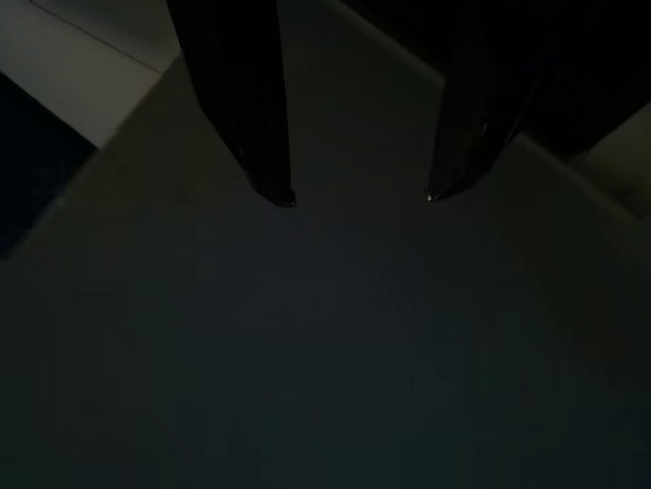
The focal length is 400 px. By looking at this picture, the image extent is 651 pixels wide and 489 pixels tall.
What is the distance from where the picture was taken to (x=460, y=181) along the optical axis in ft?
0.317

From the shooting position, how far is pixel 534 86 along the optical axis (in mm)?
69

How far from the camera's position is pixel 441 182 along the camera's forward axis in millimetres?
107
